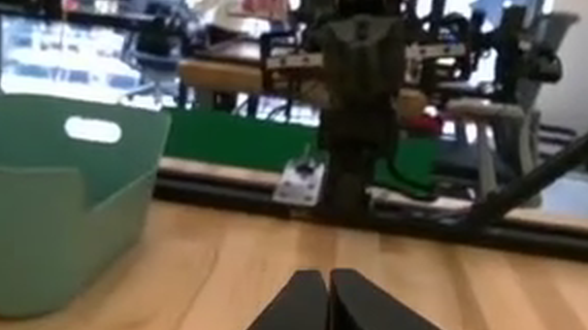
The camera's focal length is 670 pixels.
### What's the distance to the spot at (518, 289) from the camera position? Report lengths in inches.
25.6 inches

### Next: the spot at (446, 244) or the spot at (79, 75), which is closer to the camera?
the spot at (446, 244)

### Roughly how much farther back than the spot at (58, 279) is the spot at (407, 252)? Report lengths in inches.
9.3 inches

### How far off is the spot at (450, 302) from whoever took this picture? Report lengths in inches.
23.7 inches

### Estimate the true distance between the spot at (395, 135) and the spot at (446, 244). Report lengths in inches.
5.3 inches

### what is distance between the spot at (79, 75) and the spot at (58, 279)
Report lengths in inches.
168.2 inches

### What's the distance from my viewpoint to the spot at (395, 135)? Report lengths in inches.
29.2 inches

### So how far is the spot at (407, 252) from the spot at (518, 289)? Report lengths in inches.
4.7 inches

